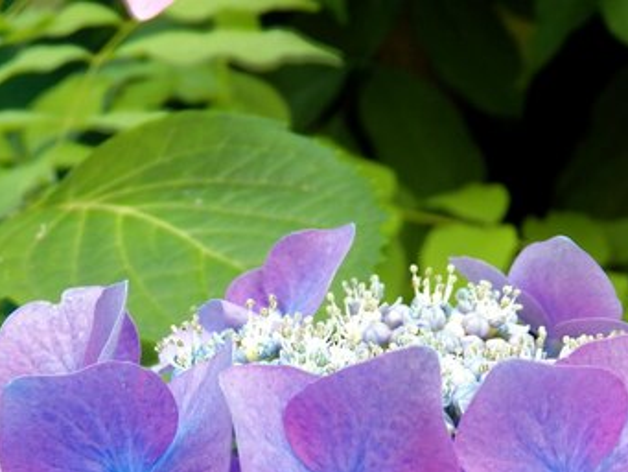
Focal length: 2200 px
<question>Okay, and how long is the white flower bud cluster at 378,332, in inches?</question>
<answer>2.5 inches</answer>
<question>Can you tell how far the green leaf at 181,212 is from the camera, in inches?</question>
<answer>20.3 inches</answer>
